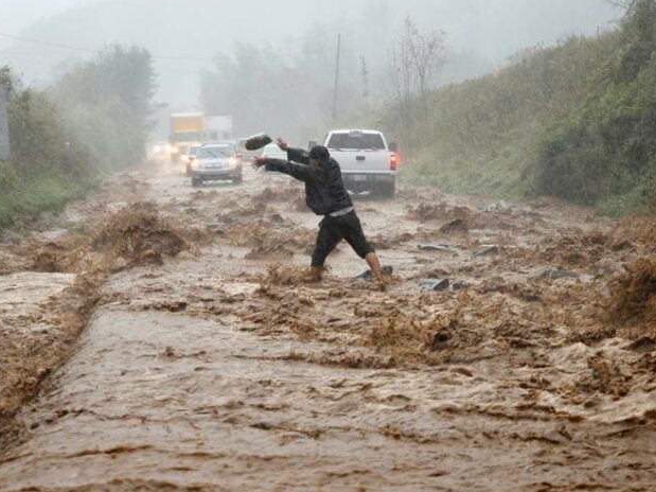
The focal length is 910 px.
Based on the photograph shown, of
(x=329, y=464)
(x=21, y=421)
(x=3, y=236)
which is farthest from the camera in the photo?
(x=3, y=236)

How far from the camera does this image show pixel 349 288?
32.9ft

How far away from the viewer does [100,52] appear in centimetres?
6660

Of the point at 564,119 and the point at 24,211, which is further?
the point at 564,119

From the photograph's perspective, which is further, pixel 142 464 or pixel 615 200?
pixel 615 200

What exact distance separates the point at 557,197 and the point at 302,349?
16228mm

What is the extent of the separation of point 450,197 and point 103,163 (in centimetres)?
2705

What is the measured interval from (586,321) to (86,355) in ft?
13.7

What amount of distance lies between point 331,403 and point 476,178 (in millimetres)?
23846

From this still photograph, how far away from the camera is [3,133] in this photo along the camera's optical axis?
15.3 m

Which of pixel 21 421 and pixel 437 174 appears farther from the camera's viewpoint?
pixel 437 174

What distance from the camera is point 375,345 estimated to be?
7222 mm

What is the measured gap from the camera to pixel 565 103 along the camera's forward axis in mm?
29510

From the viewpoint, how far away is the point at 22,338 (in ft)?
26.1

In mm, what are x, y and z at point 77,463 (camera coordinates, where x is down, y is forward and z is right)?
(1163, 4840, -1336)

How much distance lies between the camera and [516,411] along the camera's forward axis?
17.4ft

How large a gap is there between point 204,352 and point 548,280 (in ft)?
15.8

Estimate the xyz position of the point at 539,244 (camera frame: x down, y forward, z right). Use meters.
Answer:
(-0.02, 13.87, 3.23)

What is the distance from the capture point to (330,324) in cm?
822

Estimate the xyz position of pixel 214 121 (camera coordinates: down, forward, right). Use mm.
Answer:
(-8263, 60019, -7523)

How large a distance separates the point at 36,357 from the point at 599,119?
55.0ft

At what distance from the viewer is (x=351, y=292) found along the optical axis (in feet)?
32.1

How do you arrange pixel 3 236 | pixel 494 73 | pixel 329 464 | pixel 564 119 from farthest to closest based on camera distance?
pixel 494 73 > pixel 564 119 > pixel 3 236 > pixel 329 464
